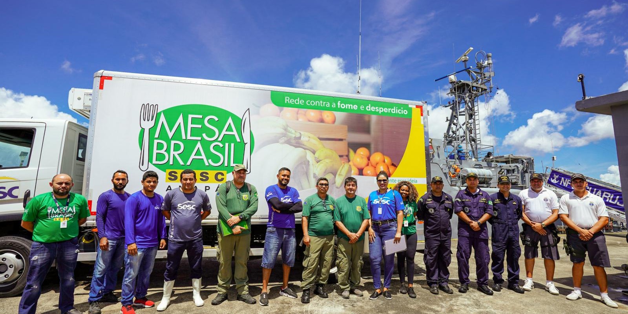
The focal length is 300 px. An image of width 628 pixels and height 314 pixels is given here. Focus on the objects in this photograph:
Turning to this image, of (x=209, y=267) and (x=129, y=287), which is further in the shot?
(x=209, y=267)

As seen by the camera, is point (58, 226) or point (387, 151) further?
point (387, 151)

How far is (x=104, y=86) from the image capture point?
4699mm

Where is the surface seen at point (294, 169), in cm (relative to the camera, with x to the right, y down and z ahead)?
(-33, 21, 515)

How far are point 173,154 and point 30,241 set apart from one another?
242 centimetres

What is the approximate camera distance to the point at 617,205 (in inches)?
506

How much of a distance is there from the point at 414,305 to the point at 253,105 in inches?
157

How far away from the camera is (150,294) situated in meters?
4.69

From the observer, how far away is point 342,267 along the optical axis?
4.57 metres

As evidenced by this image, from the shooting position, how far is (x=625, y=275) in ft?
18.7

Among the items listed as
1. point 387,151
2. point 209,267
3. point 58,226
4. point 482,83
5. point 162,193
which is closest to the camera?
point 58,226

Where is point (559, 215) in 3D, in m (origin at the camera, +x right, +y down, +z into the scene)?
(4.00, 0.95, 4.93)

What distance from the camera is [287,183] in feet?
15.6

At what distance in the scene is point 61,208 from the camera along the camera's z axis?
361cm

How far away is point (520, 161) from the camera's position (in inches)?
595

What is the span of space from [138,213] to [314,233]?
7.93 feet

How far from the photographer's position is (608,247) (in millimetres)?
9984

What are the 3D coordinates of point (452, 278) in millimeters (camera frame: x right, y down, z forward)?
(2669, 2336, 5820)

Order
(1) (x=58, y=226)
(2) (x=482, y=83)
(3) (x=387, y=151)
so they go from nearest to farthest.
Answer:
(1) (x=58, y=226)
(3) (x=387, y=151)
(2) (x=482, y=83)

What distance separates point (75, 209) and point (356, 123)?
4332mm

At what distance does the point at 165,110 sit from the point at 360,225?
141 inches

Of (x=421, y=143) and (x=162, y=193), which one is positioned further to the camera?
(x=421, y=143)

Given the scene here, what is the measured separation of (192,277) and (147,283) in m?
0.59
